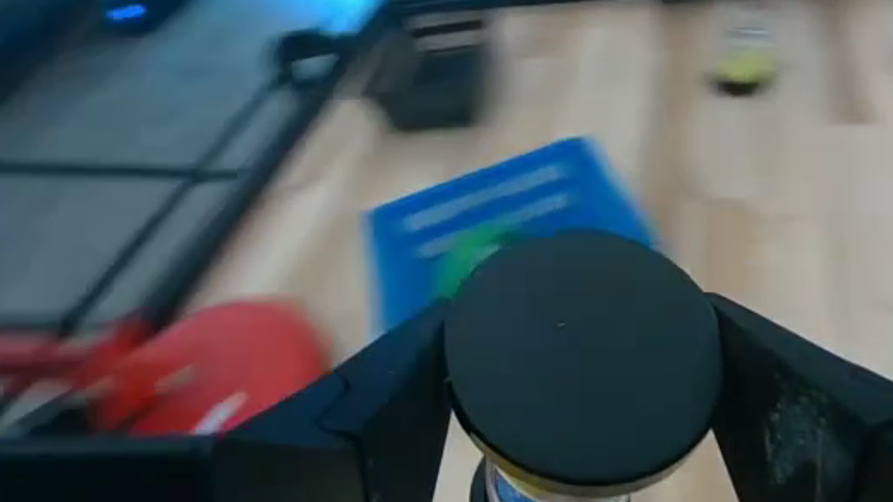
distance camera the round black cap
Reply in plain English.
Somewhere near 3.5 inches.
0.79 inches of clearance, enough for the round black cap?
no
Compute the depth of the blue tray in camera coordinates. Reply in plain English.
I'd estimate 15.0 inches.
